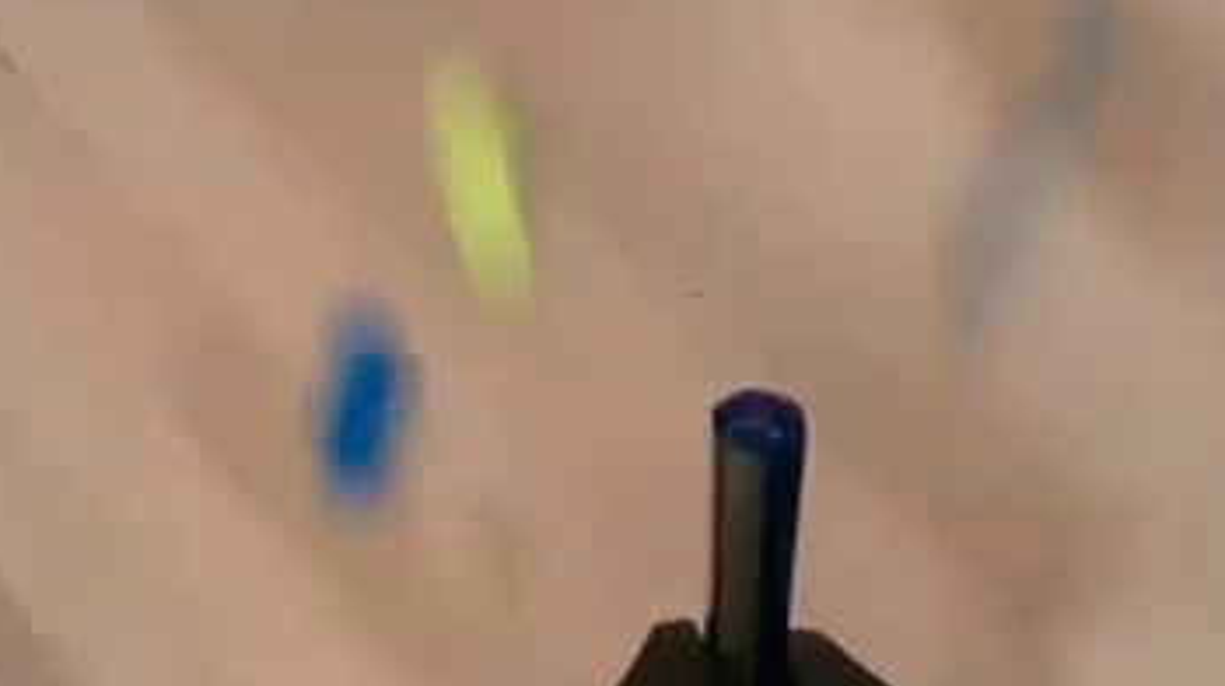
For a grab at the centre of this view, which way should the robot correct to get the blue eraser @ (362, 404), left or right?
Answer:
left
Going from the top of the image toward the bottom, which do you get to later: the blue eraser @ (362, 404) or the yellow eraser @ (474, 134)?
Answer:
the blue eraser
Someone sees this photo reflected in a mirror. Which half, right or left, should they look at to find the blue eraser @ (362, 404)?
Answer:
right
